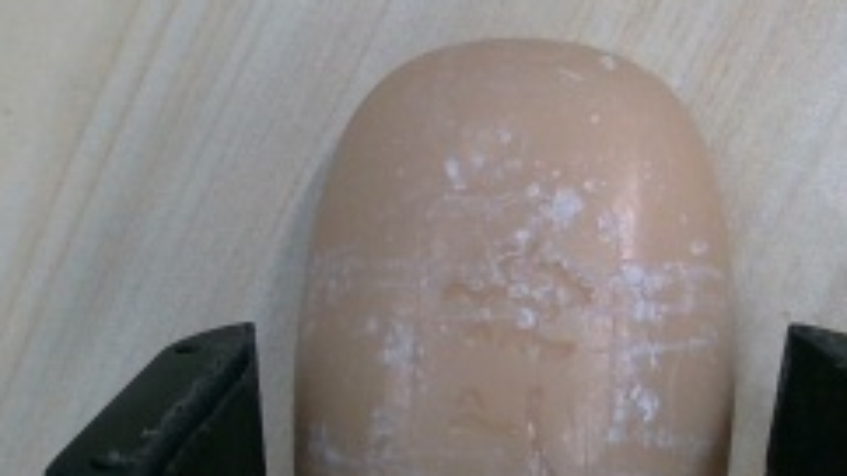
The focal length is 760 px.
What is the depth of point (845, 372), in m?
0.082
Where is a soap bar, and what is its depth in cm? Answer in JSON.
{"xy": [516, 379], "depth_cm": 9.1}
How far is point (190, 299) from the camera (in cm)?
12.3
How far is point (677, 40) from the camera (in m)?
0.119
